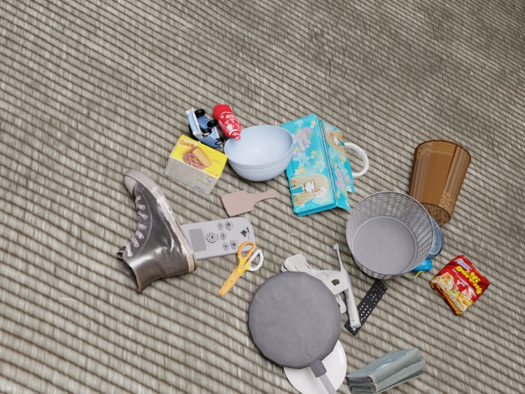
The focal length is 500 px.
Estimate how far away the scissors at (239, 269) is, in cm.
99.6
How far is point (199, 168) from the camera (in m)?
0.998
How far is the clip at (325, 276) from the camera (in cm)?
99.2
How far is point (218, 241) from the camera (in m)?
1.001
